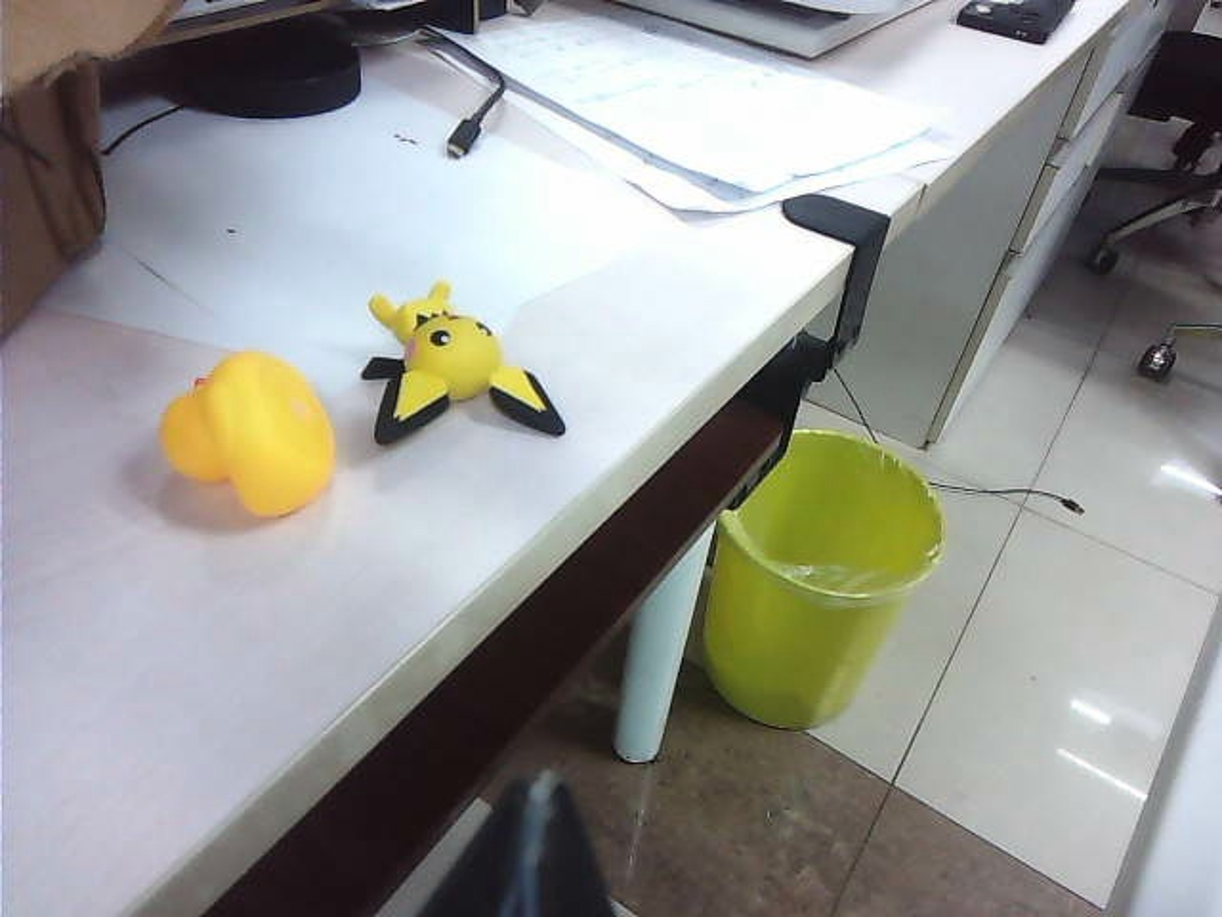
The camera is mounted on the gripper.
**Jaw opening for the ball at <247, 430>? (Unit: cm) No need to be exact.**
I'd put it at 4 cm.

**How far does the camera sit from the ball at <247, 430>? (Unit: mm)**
The depth is 238 mm.

